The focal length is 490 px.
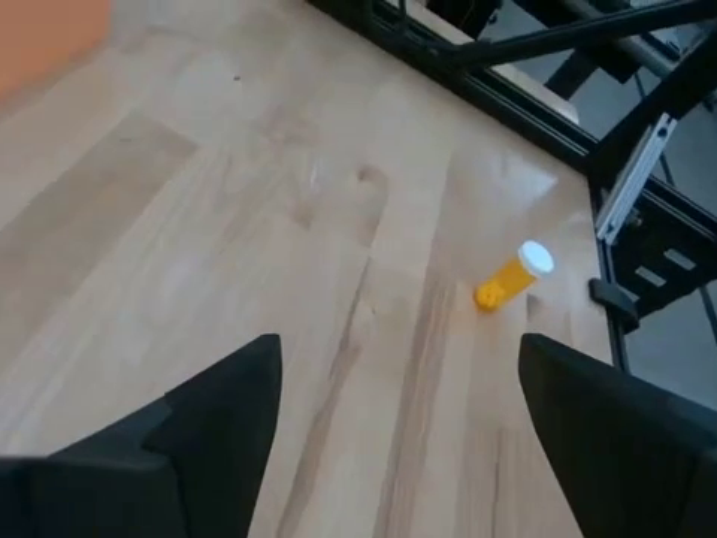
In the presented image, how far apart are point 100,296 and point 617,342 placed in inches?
15.95

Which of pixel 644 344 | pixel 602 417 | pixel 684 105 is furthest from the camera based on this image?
pixel 644 344

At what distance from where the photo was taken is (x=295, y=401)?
261 millimetres

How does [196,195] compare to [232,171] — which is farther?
[232,171]

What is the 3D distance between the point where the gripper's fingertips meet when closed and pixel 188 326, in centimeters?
18.0

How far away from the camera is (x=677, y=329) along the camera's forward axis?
2140mm

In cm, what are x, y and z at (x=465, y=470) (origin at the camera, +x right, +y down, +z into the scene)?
(6.3, 11.9, 28.4)

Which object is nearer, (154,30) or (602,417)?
(602,417)

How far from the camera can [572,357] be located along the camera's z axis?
0.297 ft

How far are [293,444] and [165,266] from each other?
0.398 feet

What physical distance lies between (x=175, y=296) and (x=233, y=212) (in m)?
0.075

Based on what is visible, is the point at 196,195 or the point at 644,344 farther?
the point at 644,344

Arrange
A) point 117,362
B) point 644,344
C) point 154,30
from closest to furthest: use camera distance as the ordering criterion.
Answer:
point 117,362 → point 154,30 → point 644,344

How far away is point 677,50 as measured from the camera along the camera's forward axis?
0.838m

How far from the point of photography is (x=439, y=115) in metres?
0.513

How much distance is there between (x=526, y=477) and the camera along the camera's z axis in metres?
0.300

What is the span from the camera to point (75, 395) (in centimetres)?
21.6

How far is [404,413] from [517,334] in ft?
0.437

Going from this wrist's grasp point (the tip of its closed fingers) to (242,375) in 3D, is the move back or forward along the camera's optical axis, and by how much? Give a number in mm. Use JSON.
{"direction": "back", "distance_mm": 27}

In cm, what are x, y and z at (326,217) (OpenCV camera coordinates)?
(-2.3, -3.7, 35.2)

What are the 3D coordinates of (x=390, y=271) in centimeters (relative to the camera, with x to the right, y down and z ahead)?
(2.3, 0.2, 35.0)

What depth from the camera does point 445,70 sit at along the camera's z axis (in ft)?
1.776

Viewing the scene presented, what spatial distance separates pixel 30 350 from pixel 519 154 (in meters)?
0.492

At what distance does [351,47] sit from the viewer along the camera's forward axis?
20.06 inches

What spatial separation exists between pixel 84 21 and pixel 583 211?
1.616ft

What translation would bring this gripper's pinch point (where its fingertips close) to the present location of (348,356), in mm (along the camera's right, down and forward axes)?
(-16, 33, 184)

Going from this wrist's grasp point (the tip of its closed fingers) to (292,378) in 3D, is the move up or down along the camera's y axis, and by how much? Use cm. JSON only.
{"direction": "down", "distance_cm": 4.1}
